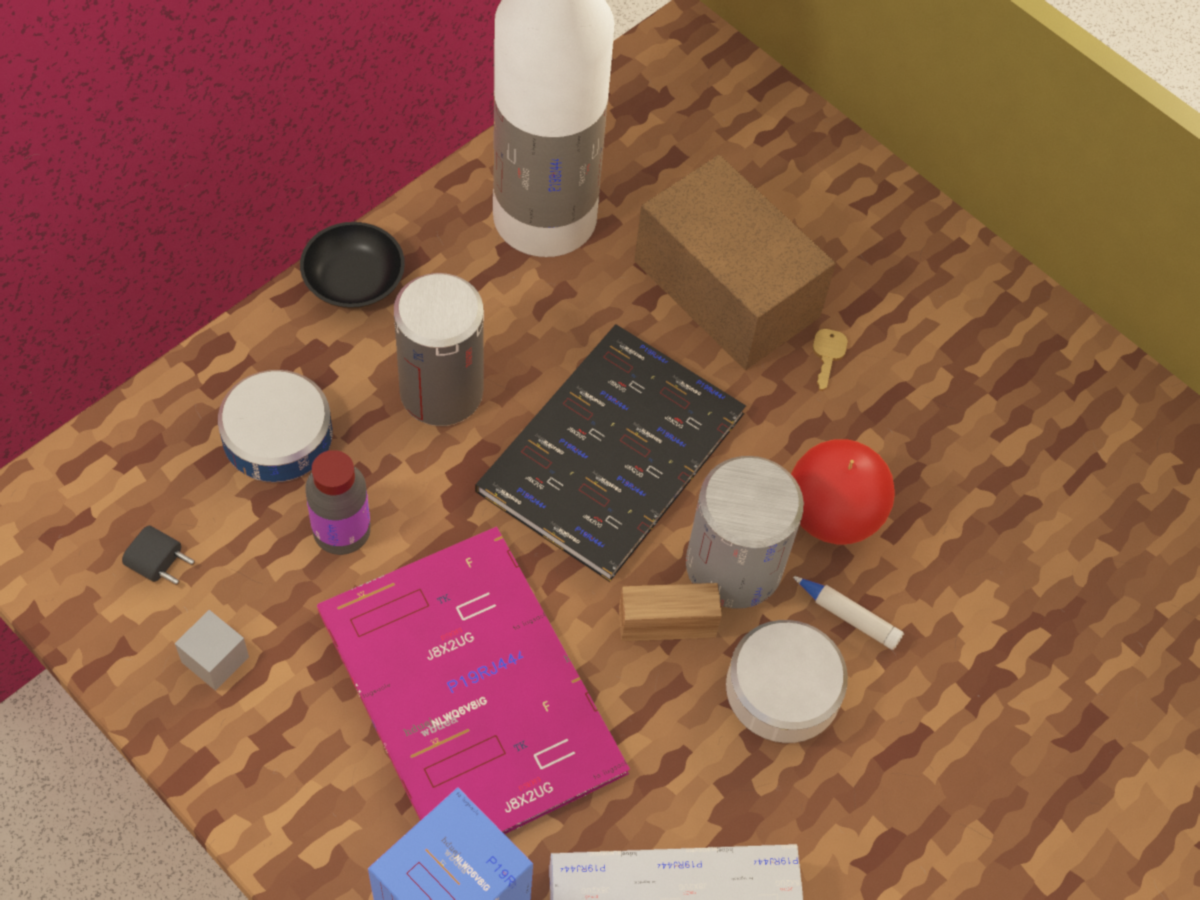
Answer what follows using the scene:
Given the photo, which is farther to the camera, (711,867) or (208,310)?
(208,310)

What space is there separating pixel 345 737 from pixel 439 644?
95mm

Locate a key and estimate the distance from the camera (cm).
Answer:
(828, 352), 148.2 cm

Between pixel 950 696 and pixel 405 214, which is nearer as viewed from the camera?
pixel 950 696

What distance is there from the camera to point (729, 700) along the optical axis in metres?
1.322

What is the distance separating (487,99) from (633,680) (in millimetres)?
879

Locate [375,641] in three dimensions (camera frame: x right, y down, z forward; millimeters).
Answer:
(-164, 140, 1326)

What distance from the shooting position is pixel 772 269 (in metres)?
1.429

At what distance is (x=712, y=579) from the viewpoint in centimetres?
133.5

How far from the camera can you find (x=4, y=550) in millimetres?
1357

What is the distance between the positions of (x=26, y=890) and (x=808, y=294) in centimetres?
115.6

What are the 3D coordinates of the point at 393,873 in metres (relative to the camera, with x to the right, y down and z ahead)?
(-0.121, 0.247, 1.061)

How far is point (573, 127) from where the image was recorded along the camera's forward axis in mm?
1379

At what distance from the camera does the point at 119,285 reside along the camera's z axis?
1.733 meters

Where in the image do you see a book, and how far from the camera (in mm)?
[611, 451], 1413 mm

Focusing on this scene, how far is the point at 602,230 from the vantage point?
5.035 ft

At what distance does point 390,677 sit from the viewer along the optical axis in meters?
1.313

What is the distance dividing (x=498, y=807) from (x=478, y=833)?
0.639 feet

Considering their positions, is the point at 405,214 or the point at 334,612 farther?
the point at 405,214
